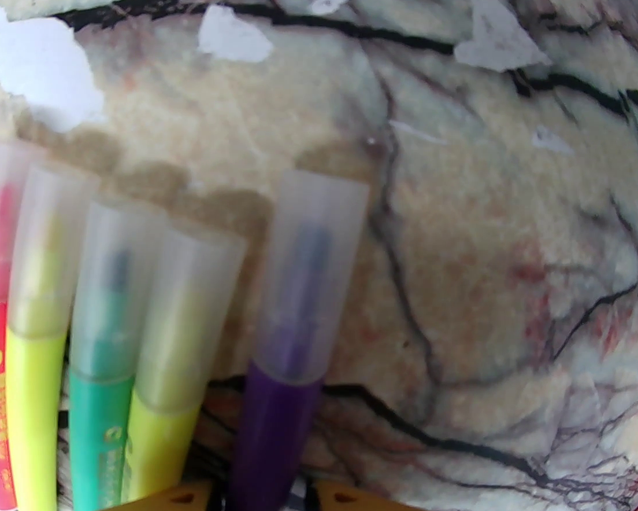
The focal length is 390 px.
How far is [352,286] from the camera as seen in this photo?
0.076 m

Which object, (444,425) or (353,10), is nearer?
(353,10)

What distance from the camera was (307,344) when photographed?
0.066 m

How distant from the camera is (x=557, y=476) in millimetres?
97

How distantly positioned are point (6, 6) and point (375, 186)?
0.101 meters

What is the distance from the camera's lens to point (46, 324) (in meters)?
0.065

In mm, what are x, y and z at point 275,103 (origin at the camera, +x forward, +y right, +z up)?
(67, -7, 28)

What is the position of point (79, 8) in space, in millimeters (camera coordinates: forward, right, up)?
(58, -49, 56)

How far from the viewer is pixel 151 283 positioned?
0.227ft

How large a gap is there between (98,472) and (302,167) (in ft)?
0.279

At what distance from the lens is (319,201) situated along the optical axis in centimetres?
6.5

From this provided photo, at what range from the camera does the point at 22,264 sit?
61 mm

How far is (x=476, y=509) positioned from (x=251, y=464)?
0.270 feet

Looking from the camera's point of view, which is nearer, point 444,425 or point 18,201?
point 18,201

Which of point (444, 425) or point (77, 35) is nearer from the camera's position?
point (77, 35)

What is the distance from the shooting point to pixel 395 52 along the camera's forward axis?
6.6 centimetres

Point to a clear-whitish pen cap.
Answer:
(45, 246)

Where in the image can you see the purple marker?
[274,423]

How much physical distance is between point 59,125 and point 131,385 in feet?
0.190
